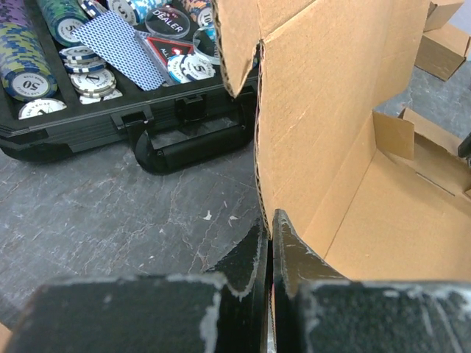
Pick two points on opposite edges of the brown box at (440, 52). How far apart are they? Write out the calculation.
Actual size ≈ 9.7 cm
Opposite edges: (430, 73), (454, 27)
Size in pixels = √((454 − 430)² + (73 − 27)²) = 52 px
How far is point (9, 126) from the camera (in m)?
0.256
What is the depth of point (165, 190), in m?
0.324
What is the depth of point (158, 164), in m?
0.317
